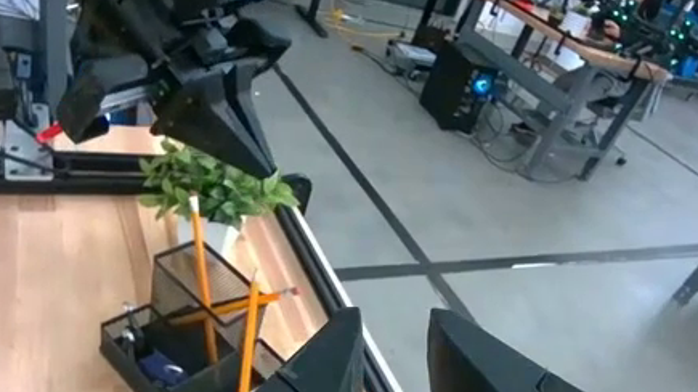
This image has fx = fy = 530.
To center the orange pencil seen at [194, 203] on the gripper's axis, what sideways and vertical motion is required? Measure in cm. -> 16.3 left; 8.1 down
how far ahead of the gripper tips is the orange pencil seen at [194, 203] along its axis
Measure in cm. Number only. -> 38.0
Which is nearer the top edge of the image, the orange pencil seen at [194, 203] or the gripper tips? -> the orange pencil seen at [194, 203]
